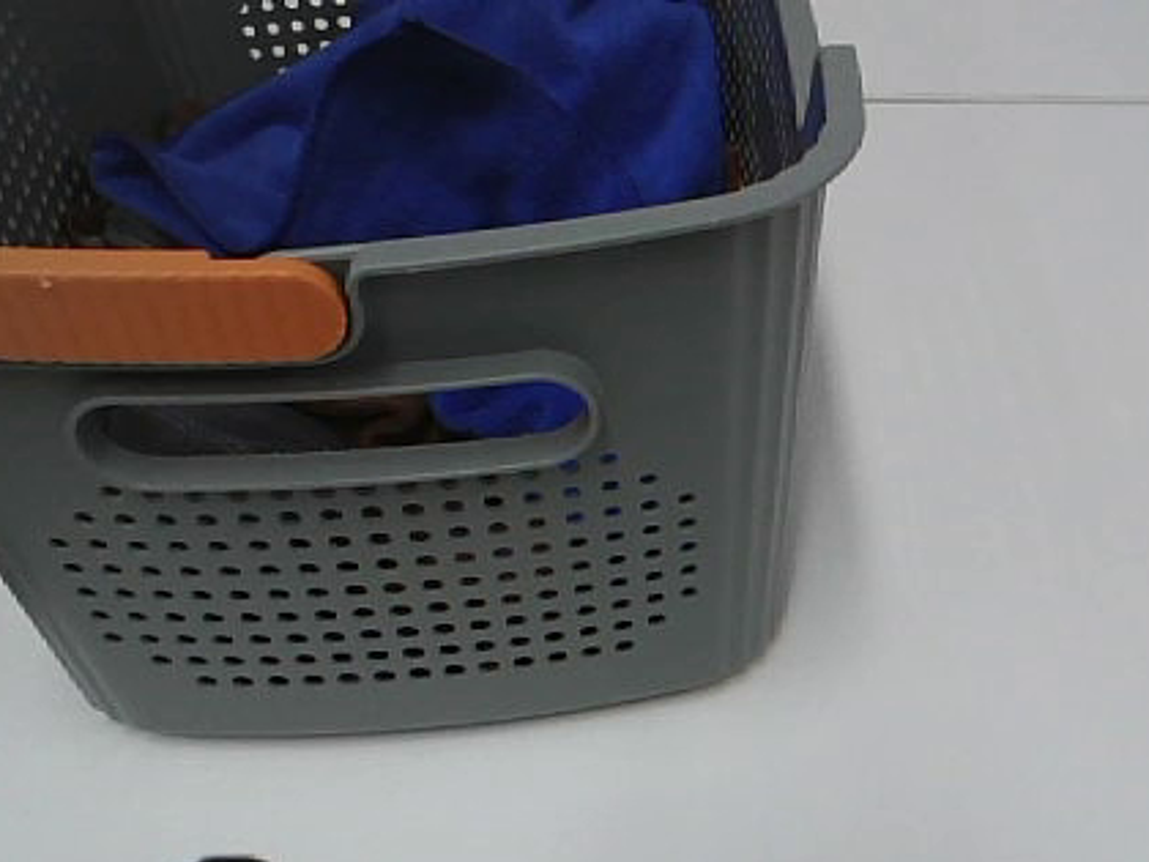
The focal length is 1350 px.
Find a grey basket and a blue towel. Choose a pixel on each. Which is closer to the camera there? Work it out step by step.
Grey basket: pixel (428, 576), depth ≈ 36.4 cm
Blue towel: pixel (466, 113), depth ≈ 46.4 cm
Compare the depths: 36.4 < 46.4
Closer: grey basket
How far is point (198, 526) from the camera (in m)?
0.34
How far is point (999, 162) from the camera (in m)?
0.66
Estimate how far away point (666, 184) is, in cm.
51.1
